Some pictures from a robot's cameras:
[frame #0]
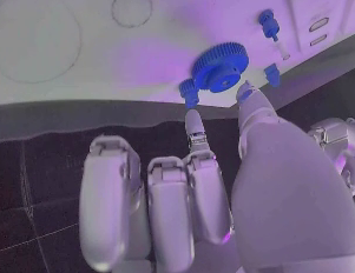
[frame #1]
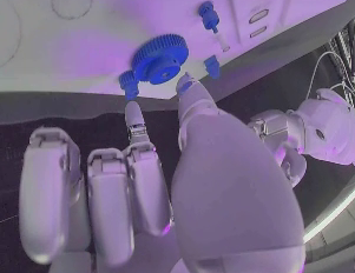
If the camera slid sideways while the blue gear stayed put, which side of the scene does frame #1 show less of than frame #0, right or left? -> left
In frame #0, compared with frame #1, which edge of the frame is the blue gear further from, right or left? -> left
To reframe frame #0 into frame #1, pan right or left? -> right
